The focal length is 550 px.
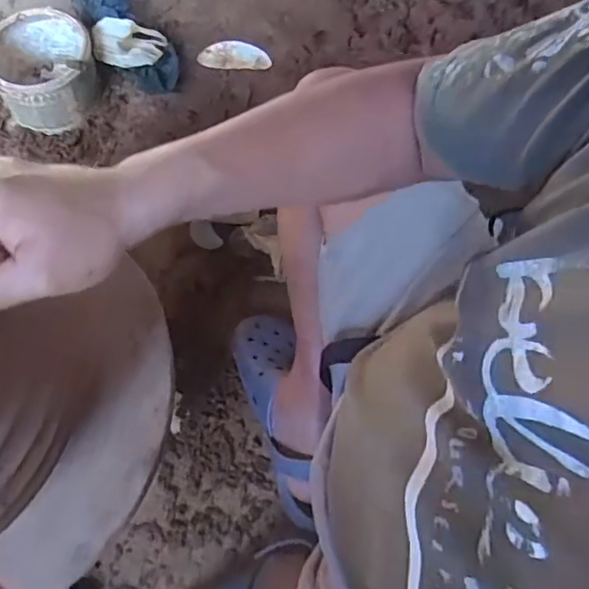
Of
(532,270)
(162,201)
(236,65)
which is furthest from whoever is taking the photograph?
(236,65)

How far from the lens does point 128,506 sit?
0.558 metres

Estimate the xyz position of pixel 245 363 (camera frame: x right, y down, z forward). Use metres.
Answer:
(-0.073, 0.088, 0.808)

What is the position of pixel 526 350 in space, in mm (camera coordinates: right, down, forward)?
(100, 21, 271)

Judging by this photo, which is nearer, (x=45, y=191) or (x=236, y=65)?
(x=45, y=191)

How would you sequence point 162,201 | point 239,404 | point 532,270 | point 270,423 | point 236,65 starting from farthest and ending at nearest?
point 236,65 > point 239,404 > point 270,423 > point 162,201 > point 532,270

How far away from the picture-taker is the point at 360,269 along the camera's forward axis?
61.5 centimetres

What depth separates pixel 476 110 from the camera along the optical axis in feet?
1.103

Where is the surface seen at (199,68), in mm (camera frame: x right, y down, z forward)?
(-183, -435, 991)

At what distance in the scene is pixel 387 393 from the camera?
0.420 meters

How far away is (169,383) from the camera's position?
1.922 feet

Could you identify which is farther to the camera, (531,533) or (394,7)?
(394,7)

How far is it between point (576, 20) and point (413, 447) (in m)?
0.252

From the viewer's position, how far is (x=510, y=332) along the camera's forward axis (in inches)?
11.15

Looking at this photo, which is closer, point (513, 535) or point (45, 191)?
point (513, 535)

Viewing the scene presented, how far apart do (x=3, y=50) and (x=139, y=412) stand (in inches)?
28.54

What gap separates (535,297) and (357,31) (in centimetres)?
85.3

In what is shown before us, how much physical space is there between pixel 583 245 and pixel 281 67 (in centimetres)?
84.5

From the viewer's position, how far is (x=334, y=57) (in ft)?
3.132

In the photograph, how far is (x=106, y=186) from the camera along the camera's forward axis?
1.065ft

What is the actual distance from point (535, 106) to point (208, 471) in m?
0.658

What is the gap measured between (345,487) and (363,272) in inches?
9.34

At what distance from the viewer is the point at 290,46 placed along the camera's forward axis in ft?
3.308
